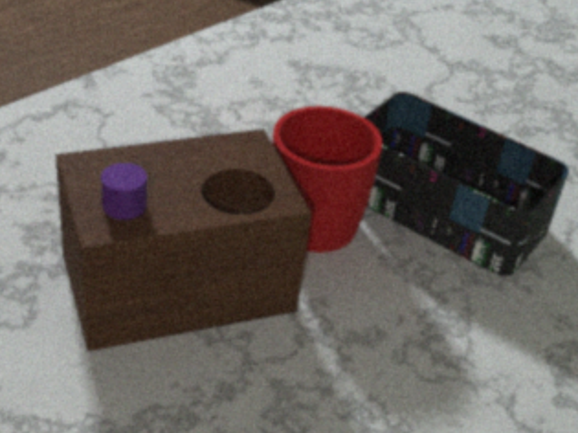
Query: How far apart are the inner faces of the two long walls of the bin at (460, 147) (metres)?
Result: 0.065
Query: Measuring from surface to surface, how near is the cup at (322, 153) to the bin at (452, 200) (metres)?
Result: 0.005
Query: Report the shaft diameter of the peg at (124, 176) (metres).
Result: 0.023
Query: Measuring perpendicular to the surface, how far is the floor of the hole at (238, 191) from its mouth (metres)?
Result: 0.013
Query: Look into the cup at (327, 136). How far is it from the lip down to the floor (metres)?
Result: 0.065
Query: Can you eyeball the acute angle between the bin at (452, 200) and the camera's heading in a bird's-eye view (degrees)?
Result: 58
